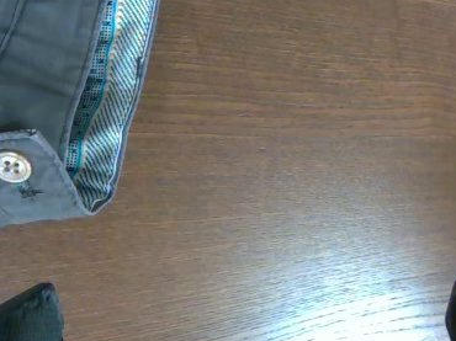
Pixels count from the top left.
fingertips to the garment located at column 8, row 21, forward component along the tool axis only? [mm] 122 millimetres
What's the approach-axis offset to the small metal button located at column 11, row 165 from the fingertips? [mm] 76 millimetres
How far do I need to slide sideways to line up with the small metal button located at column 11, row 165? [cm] 10.1 centimetres left
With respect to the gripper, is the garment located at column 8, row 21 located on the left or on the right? left
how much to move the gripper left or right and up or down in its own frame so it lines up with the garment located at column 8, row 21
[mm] 115 millimetres left / 50 millimetres up
